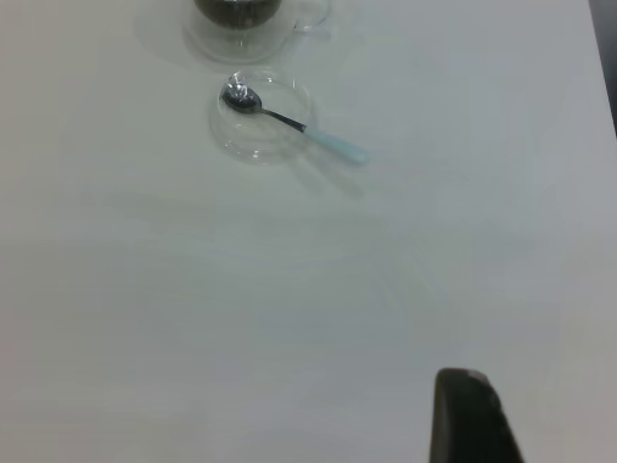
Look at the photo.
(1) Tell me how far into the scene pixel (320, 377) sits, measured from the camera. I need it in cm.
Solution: Estimated at 48.2 centimeters.
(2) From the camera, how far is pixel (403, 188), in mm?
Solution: Roughly 565 millimeters from the viewpoint.
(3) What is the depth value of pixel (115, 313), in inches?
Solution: The camera is 19.3 inches from pixel (115, 313).
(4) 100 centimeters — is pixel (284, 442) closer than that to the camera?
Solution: Yes
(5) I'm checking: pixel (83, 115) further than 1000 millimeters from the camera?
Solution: No
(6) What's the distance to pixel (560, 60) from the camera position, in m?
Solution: It's 0.648 meters away.
